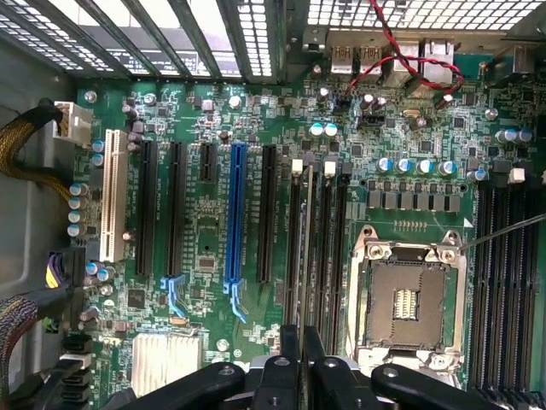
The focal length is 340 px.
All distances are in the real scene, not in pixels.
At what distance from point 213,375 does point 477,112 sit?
0.755 feet

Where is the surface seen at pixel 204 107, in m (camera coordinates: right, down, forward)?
(-0.046, -0.069, 0.227)

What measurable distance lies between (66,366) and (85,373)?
1.7 centimetres

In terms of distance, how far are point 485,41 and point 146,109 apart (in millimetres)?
217

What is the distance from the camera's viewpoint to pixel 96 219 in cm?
23.1

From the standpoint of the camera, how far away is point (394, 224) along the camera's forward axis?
22.5 centimetres

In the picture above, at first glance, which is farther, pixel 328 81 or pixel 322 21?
pixel 328 81

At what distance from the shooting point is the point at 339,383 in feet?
0.286

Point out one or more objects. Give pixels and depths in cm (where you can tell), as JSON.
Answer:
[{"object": "bare processor socket", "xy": [409, 302], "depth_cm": 22.4}, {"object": "green motherboard", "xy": [206, 222], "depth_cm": 23.0}, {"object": "ram", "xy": [305, 244]}]

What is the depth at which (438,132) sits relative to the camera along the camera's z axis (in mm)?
223

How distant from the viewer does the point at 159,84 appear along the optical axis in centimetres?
23.0

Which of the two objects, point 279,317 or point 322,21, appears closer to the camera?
point 322,21

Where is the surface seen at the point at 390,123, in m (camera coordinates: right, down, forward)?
(0.079, -0.057, 0.224)

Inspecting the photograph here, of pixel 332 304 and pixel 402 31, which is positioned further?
pixel 332 304

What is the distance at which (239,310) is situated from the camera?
0.221 meters

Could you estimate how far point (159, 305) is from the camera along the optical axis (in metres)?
0.231

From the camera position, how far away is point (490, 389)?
217 mm

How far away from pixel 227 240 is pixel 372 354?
0.402 ft
